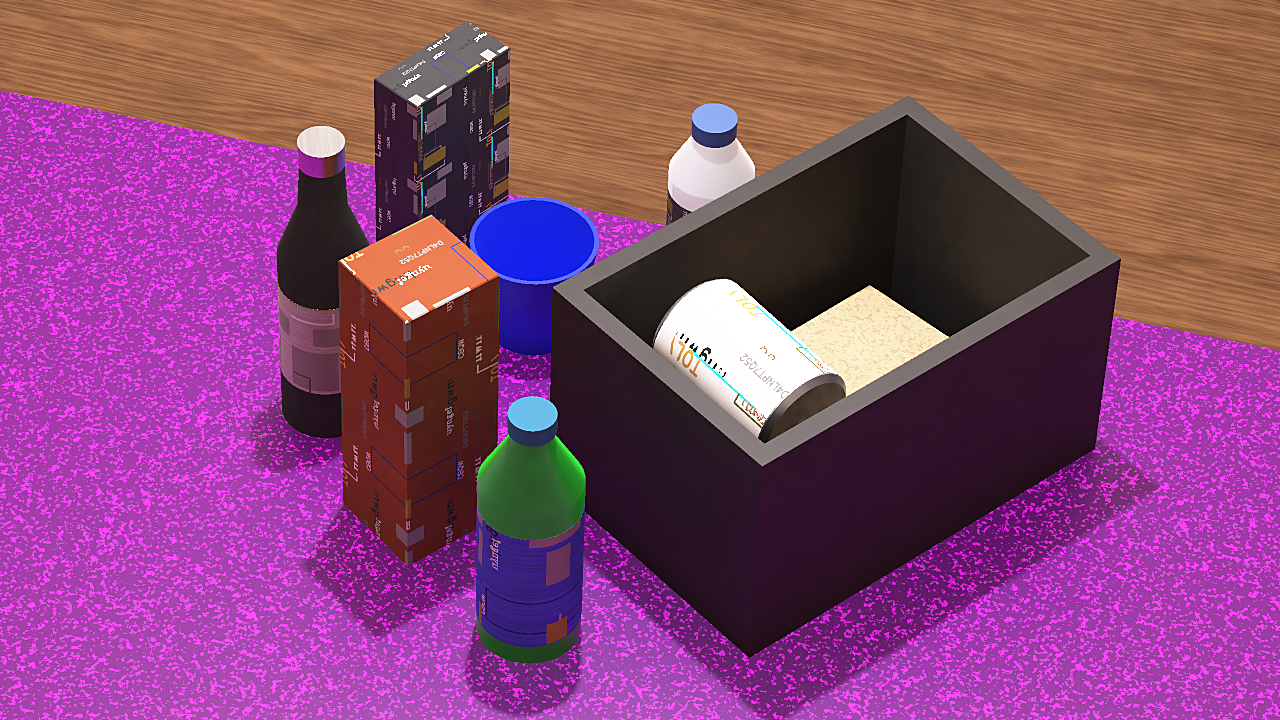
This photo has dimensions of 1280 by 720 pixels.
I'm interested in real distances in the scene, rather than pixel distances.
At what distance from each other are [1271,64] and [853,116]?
0.420m

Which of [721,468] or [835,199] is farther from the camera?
[835,199]

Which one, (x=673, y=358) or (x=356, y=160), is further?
(x=356, y=160)

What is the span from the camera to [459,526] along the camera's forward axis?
9.701 feet

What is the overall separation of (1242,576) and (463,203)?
0.577 m

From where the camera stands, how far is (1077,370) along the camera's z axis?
2.967m

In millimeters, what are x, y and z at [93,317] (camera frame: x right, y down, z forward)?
(-366, -28, 3103)

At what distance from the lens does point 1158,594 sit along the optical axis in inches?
116.06

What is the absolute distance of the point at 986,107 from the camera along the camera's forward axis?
444.1 cm

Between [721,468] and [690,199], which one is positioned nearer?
[721,468]

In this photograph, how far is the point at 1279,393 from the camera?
10.119 ft

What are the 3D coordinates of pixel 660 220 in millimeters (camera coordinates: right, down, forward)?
(19, -130, 4311)

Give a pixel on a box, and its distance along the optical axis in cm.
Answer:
(443, 133), 304.1 cm

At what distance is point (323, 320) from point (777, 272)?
0.301m

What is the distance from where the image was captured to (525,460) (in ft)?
9.154

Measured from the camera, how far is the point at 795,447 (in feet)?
9.165

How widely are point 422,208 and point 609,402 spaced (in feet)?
0.813

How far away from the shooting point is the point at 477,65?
3034 mm
